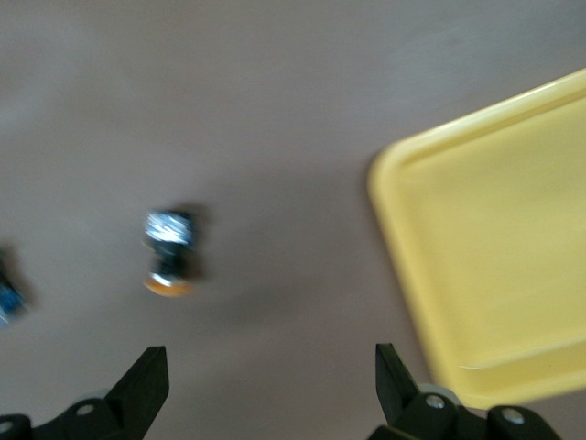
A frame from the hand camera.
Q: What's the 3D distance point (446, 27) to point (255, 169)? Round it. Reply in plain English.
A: The distance separating point (446, 27) and point (255, 169) is roughly 20 cm.
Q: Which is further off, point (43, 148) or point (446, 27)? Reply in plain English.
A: Between point (43, 148) and point (446, 27), the one lying at greater depth is point (43, 148).
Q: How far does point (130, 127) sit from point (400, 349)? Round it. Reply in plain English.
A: The real-world distance between point (400, 349) and point (130, 127) is approximately 34 cm.
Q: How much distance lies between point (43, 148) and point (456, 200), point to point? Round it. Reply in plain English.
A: The distance separating point (43, 148) and point (456, 200) is roughly 40 cm.
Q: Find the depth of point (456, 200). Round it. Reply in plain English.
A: The camera is separated from point (456, 200) by 32 cm.
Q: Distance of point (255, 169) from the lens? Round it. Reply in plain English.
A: The estimated depth of point (255, 169) from the camera is 33 cm.
